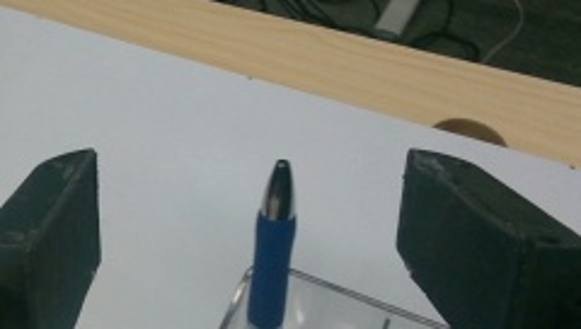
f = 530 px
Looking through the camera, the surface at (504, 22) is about 150.7 centimeters away.
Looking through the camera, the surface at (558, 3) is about 156.5 centimeters away.
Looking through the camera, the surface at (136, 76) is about 37.2 centimeters away.
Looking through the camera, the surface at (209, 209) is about 30.1 centimeters away.
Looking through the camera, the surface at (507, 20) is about 151.8 centimeters away.
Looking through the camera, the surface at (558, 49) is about 144.3 centimeters away.
